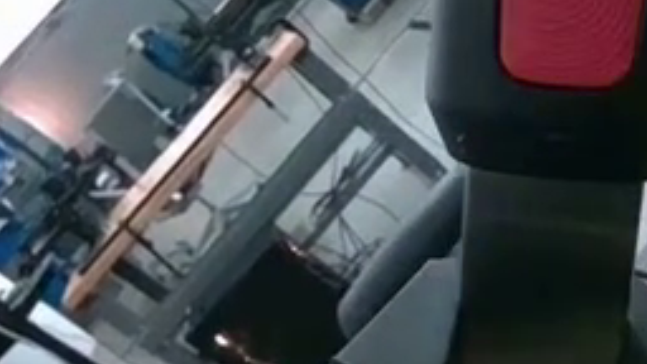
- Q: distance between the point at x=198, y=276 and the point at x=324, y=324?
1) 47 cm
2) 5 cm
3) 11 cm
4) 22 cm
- 1
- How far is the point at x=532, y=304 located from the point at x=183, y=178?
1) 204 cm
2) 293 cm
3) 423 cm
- 2
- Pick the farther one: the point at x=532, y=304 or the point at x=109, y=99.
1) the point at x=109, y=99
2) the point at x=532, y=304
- 1
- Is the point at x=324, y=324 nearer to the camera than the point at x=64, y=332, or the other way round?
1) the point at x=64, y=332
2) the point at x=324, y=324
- 2
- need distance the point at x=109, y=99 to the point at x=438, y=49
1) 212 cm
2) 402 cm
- 2
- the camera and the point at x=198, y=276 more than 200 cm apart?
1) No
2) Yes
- 2
